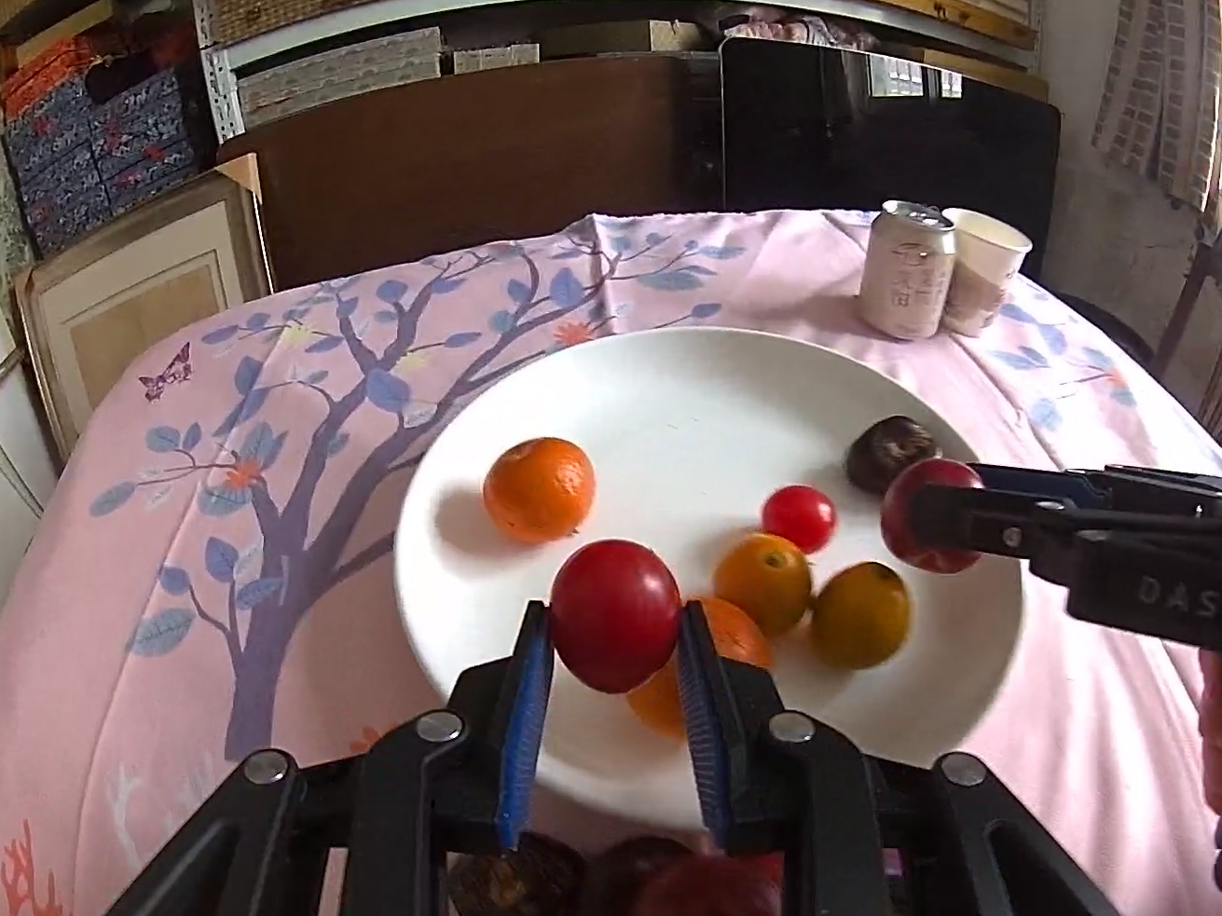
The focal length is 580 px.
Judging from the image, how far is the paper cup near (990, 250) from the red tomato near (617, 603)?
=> ~38.1 centimeters.
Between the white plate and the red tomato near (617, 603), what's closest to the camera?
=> The red tomato.
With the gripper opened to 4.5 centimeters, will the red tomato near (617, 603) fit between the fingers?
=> Yes.
